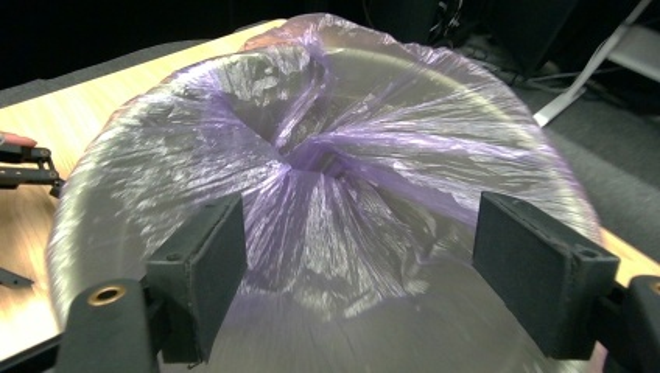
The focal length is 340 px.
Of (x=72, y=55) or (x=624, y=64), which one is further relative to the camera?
(x=624, y=64)

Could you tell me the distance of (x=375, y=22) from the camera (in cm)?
155.7

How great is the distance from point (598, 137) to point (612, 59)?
341 millimetres

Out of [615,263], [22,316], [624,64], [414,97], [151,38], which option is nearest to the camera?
[615,263]

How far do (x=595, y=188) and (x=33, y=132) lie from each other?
67.47 inches

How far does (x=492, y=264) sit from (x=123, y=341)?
0.289 feet

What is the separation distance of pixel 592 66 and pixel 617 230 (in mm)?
785

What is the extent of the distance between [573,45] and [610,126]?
0.426 metres

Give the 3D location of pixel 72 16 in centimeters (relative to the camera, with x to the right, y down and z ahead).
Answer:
(-86.2, -57.8, 112.9)

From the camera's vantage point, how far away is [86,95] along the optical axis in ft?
1.472

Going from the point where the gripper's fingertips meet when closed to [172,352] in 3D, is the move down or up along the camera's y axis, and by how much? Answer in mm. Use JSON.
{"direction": "down", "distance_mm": 26}

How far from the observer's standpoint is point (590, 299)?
0.066 m

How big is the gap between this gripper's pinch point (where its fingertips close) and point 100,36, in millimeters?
1496

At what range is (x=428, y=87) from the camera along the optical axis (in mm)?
213

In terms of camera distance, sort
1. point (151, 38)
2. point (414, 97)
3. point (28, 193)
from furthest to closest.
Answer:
point (151, 38)
point (28, 193)
point (414, 97)

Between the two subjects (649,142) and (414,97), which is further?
(649,142)

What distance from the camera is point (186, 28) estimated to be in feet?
4.506

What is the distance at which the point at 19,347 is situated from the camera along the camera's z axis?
26.7 centimetres

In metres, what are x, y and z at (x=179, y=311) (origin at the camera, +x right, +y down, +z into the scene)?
(-0.030, 0.025, 0.068)

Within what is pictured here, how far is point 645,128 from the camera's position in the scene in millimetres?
1615

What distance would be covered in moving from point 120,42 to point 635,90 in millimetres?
2330

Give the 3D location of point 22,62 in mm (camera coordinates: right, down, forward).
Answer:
(-1031, -421, 1132)

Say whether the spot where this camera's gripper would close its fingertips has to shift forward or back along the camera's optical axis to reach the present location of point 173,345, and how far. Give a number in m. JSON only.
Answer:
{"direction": "back", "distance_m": 0.043}

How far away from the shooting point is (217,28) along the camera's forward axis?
1.444 meters

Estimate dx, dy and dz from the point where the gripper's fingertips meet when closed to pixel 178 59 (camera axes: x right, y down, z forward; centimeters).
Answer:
(-24.0, -20.5, 40.3)

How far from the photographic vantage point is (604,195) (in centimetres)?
133.3

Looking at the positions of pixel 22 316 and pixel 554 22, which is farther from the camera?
pixel 554 22
